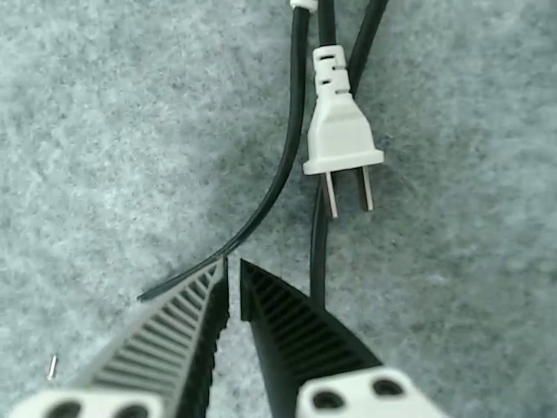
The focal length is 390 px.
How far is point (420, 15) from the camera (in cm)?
10.9
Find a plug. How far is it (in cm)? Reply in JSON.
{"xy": [341, 144], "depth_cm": 10.6}
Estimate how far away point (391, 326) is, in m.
0.122
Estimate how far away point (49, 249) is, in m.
0.127
